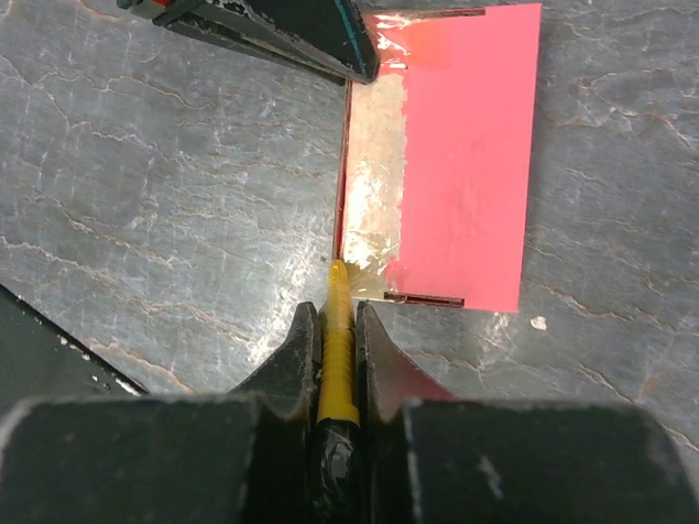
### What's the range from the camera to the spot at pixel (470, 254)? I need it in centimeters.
18.5 cm

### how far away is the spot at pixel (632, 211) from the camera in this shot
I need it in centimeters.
19.1 cm

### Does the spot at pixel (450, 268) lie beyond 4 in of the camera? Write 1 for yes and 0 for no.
1

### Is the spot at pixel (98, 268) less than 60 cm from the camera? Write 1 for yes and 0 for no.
1

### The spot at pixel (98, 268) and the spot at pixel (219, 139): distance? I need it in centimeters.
11.0 cm

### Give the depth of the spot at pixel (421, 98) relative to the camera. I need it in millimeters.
183 mm

